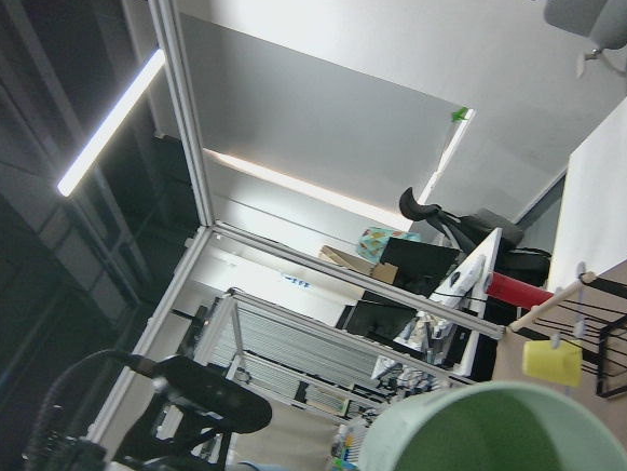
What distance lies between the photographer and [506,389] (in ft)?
0.623

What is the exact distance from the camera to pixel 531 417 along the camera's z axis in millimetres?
197

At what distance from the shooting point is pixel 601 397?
32.21 inches

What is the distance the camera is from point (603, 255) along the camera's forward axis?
1.171 meters

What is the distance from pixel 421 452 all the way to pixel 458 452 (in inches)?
0.78

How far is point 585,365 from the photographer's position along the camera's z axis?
90.0 centimetres

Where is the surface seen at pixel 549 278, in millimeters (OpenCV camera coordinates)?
(676, 122, 1412)

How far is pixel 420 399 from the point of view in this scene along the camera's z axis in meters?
0.234

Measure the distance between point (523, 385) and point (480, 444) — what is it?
43 millimetres

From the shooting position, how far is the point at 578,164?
1.497m

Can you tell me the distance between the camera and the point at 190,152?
4.274 ft

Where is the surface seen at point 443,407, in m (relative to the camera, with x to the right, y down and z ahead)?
(0.052, 0.070, 0.201)

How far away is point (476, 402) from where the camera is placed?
201 millimetres

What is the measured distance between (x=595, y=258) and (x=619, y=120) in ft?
1.397

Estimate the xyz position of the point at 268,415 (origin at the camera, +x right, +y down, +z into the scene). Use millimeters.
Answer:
(-37, 146, 407)

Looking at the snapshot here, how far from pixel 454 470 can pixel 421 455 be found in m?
0.018
